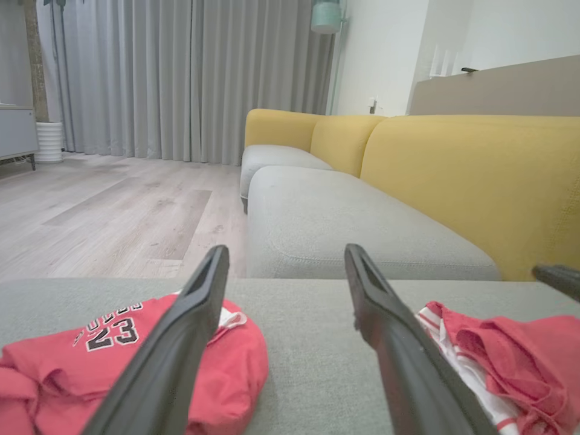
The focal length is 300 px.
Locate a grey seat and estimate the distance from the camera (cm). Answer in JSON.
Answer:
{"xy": [321, 224], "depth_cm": 70.4}

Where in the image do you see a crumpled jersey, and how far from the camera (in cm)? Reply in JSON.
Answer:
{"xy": [49, 369], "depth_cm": 16.1}

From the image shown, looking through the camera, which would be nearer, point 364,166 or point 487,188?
point 487,188

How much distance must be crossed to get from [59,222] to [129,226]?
0.34m

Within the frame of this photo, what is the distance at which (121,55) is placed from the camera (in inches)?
121.42

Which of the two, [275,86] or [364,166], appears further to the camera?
[275,86]

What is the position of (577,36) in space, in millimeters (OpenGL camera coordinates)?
(1117, 706, -1120)

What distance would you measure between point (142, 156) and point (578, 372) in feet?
12.57

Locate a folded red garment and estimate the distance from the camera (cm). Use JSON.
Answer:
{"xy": [562, 351], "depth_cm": 23.0}

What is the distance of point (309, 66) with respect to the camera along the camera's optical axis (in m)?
3.41

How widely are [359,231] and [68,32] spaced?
12.575 feet

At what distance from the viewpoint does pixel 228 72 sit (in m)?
3.30

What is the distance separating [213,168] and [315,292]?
9.847 feet

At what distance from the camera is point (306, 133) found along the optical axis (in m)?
2.74

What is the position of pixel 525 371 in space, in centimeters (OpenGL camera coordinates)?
(18.0, -11.8, -21.5)

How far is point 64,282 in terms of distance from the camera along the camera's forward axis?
1.223ft

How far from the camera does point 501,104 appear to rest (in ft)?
3.79

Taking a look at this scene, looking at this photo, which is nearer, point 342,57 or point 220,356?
point 220,356

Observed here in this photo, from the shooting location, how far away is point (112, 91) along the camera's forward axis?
3.17m

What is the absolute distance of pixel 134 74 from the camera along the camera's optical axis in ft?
10.35
